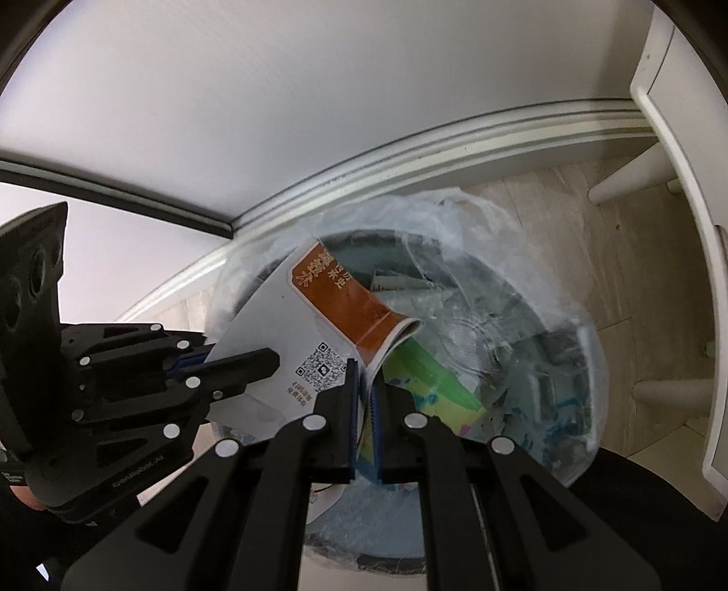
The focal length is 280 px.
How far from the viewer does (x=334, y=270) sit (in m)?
0.143

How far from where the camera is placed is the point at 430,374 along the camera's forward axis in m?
0.140

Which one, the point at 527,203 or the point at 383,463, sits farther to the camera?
the point at 527,203

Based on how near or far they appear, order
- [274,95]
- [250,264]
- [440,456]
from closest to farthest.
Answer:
[440,456] < [250,264] < [274,95]

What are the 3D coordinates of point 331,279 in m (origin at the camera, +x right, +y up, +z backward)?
(-0.014, 0.013, -0.143)

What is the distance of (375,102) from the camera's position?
0.933 ft

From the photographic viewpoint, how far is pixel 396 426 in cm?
8.0

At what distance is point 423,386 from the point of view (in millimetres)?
139

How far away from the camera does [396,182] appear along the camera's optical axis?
1.378ft

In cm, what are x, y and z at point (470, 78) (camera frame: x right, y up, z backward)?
(14.0, 28.7, -24.5)

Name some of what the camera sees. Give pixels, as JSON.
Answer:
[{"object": "plastic-lined round bin", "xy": [523, 327]}]

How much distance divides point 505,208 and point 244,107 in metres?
0.415

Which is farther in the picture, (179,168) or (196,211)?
(196,211)

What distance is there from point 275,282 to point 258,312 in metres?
0.017

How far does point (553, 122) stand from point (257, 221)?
1.868 ft

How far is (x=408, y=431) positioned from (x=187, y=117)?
0.362 meters

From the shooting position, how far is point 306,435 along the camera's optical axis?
2.85 inches

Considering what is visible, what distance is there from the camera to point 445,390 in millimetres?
136
